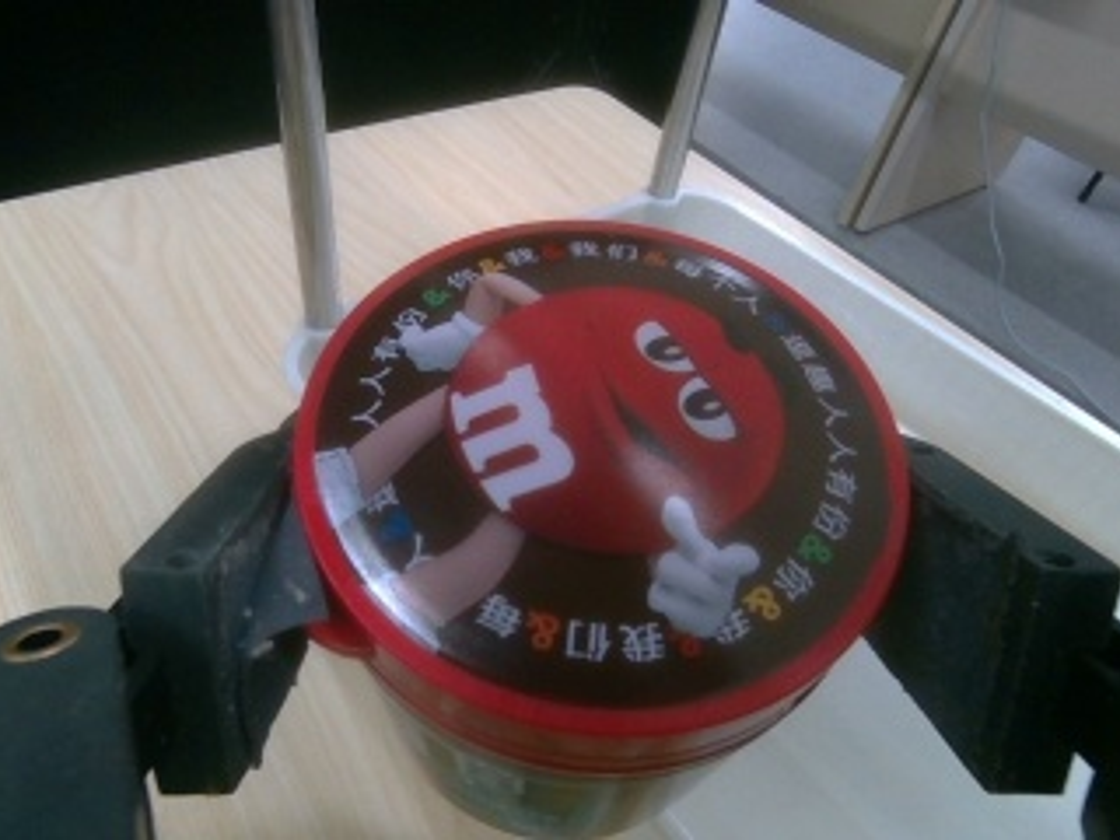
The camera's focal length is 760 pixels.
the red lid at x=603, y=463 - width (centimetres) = 6.3
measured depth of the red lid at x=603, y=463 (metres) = 0.078
